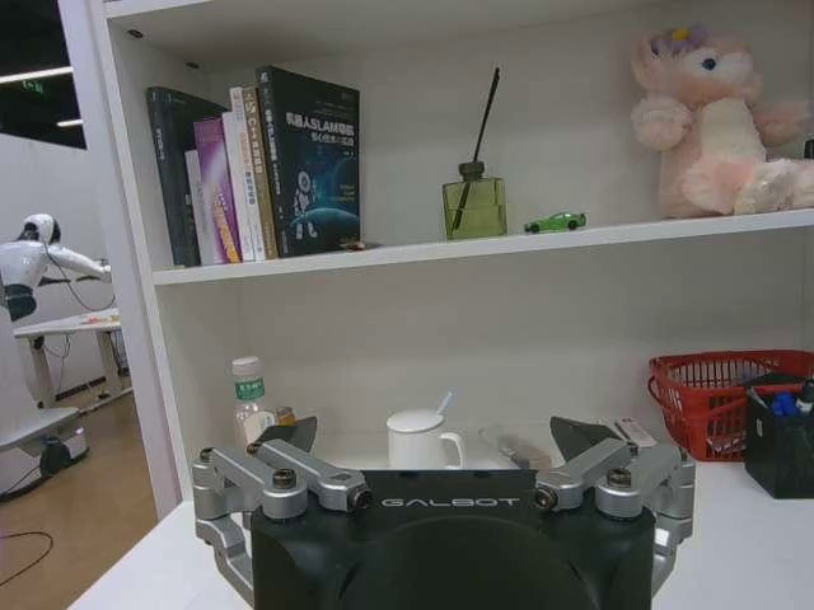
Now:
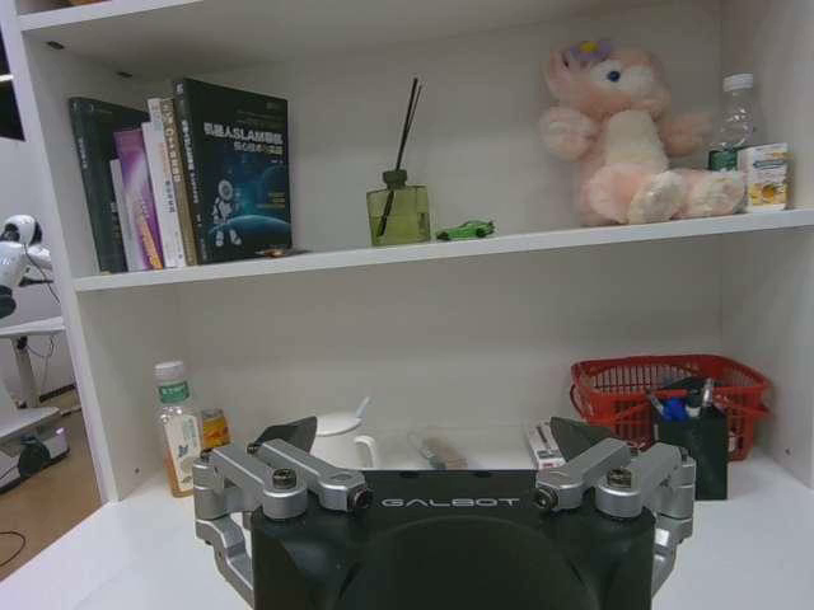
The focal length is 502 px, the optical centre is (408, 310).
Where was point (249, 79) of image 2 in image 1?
[319, 69]
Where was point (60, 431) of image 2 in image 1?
[80, 431]
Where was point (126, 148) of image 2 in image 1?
[206, 138]
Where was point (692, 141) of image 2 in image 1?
[790, 130]
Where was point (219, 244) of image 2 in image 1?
[299, 237]
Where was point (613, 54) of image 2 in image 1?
[708, 41]
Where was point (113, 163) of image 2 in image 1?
[189, 154]
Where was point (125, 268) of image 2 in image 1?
[199, 262]
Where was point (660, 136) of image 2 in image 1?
[756, 125]
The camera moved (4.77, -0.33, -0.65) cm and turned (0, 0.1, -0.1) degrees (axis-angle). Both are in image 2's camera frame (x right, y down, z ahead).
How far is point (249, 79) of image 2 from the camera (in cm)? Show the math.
Match in image 1: (319, 69)
Lens distortion: small
Without the rotation = (319, 69) rotated by (0, -0.1, 0.1) degrees = (319, 69)
Disparity in x = 319 − 249 = 70 px
Pixels from centre = 319 − 408 = -89 px
Depth = (focal length × move right − pixels from centre × move ahead) / disparity = (502 × 4.77 − (-89) × (-0.65)) / 70 = (2394.54 − 57.85) / 70 = 2336.69 / 70 = 33.4 cm
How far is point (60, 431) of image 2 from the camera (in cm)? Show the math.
Match in image 1: (80, 431)
Lens distortion: small
Without the rotation = (80, 431) rotated by (0, -0.1, 0.1) degrees = (79, 431)
Disparity in x = 79 − 60 = 19 px
Pixels from centre = 79 − 408 = -329 px
Depth = (focal length × move right − pixels from centre × move ahead) / disparity = (502 × 4.77 − (-329) × (-0.65)) / 19 = (2394.54 − 213.85) / 19 = 2180.69 / 19 = 114.8 cm
